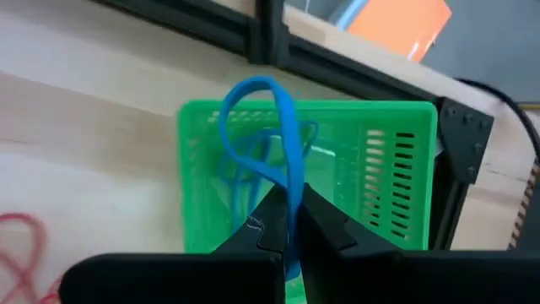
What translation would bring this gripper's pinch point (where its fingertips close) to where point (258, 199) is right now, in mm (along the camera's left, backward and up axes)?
(18, -89, -17)

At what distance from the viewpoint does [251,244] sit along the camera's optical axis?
61mm

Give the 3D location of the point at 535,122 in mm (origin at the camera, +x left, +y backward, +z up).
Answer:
(-271, -277, 29)

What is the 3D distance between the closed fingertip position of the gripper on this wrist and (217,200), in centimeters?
9.7

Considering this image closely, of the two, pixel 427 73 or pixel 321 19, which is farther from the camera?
pixel 427 73

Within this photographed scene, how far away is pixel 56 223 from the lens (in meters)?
0.166

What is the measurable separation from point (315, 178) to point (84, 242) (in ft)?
0.530

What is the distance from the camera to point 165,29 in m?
0.171

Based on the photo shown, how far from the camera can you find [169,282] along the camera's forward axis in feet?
0.112

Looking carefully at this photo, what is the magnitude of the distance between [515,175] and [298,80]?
263mm

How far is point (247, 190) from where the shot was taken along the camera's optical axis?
196 millimetres

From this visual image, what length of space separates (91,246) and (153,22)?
146 mm

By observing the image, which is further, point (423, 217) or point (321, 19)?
point (321, 19)

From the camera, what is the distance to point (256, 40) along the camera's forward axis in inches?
6.55

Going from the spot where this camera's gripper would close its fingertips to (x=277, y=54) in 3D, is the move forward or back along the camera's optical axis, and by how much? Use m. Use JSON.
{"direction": "forward", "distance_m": 0.058}

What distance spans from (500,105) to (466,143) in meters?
0.087

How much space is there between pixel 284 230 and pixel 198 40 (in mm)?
150

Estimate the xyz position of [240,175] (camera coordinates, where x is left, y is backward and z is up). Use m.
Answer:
(0.020, -0.194, -0.017)

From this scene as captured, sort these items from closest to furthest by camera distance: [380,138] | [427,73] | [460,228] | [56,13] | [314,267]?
[314,267] < [56,13] < [380,138] < [427,73] < [460,228]

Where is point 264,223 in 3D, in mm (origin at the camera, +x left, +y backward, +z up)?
(1, -71, -19)

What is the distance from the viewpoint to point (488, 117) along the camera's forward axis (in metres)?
0.231

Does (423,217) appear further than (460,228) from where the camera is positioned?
No

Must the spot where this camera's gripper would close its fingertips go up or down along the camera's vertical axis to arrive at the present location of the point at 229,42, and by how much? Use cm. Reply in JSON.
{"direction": "up", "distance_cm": 8.6}

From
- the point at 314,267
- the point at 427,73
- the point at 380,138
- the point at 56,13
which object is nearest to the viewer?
the point at 314,267

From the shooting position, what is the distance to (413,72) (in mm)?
230

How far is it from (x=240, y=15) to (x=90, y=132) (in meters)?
0.115

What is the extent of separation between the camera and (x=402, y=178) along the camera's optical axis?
0.626 feet
